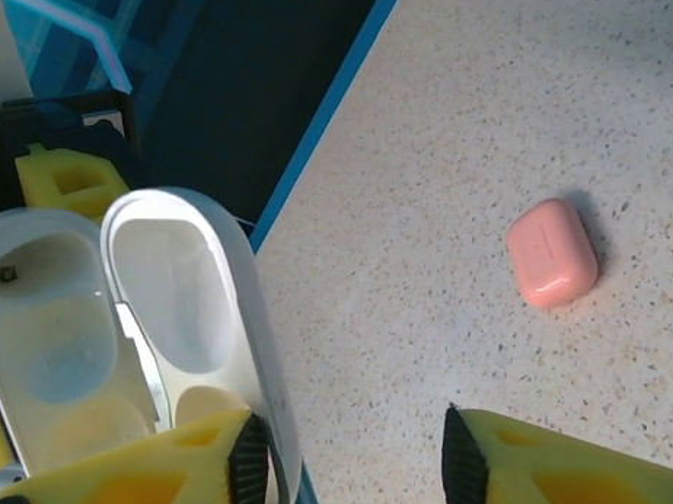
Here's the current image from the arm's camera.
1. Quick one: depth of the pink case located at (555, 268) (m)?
Approximately 0.296 m.
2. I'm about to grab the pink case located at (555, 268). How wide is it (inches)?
Roughly 1.7 in.
